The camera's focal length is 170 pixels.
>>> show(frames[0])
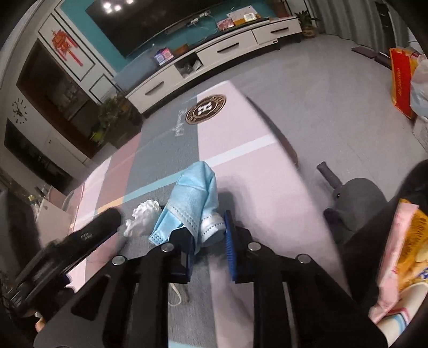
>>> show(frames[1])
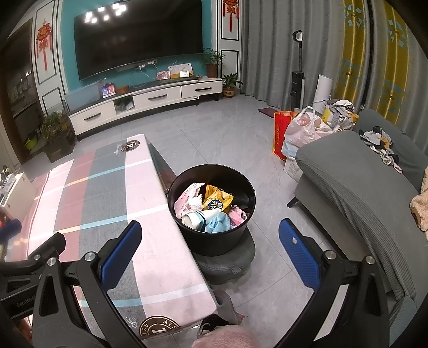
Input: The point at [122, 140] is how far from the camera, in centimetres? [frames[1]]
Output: Around 62.4 centimetres.
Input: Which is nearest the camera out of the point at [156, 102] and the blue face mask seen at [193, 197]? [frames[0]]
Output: The blue face mask seen at [193, 197].
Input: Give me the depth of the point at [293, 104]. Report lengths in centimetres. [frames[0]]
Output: 77.3 centimetres, roughly.
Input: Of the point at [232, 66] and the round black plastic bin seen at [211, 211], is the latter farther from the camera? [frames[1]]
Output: No.
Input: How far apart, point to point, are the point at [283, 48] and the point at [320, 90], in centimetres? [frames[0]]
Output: It comes to 101.2 centimetres.
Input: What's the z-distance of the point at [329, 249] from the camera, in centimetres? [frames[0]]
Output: Maybe 9.1 centimetres.
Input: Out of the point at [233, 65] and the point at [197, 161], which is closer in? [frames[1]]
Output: Closer: the point at [197, 161]
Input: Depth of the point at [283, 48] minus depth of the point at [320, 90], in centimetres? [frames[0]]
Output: That's about 52.4 centimetres.
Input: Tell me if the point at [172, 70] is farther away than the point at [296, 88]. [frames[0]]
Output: Yes.
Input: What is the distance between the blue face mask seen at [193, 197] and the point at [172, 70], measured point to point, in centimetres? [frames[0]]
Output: 161.6 centimetres or so.
